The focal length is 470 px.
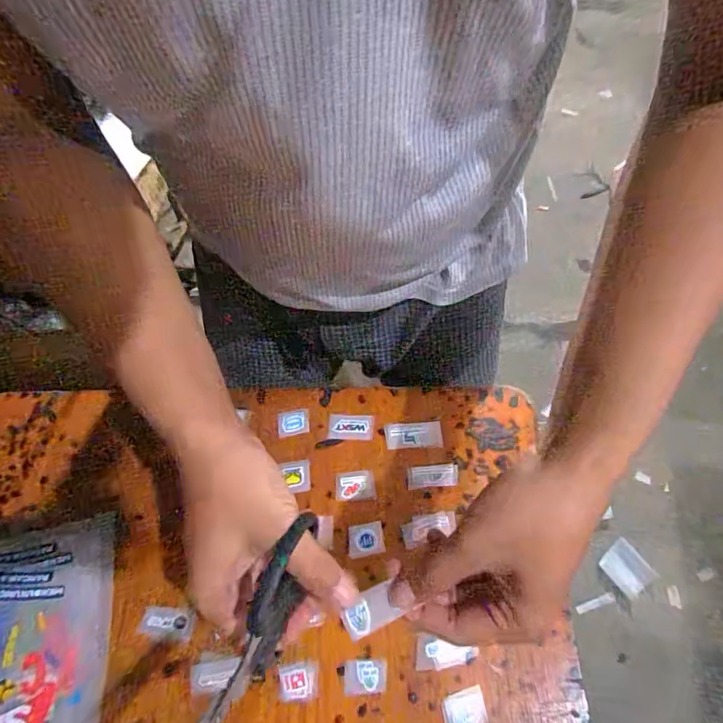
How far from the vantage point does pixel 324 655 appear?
38.4cm

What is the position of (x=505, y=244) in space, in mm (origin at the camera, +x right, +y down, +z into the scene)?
(141, -112, 458)

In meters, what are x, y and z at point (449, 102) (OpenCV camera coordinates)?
(0.047, -0.137, 0.253)

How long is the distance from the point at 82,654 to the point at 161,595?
0.234ft

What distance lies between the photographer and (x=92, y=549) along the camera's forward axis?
0.438 m

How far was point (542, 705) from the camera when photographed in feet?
1.174

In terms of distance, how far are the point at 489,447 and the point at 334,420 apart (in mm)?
162

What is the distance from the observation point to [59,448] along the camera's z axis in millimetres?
498

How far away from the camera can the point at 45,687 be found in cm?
38.4

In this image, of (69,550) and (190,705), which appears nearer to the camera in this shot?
(190,705)

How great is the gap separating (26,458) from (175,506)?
0.575 ft

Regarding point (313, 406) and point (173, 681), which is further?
point (313, 406)

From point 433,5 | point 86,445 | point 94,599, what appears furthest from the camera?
point 86,445

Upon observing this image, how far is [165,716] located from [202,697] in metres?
0.029

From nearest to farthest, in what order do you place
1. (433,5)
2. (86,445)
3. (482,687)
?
1. (433,5)
2. (482,687)
3. (86,445)

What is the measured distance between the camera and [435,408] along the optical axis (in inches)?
19.47

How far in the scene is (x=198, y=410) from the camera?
28.8 centimetres

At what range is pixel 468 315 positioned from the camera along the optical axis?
20.17 inches

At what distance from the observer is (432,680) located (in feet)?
1.221

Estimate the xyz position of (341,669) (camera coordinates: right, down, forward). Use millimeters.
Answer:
(-16, 252, 379)

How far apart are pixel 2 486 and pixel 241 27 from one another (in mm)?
491

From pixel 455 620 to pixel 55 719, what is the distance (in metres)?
0.341
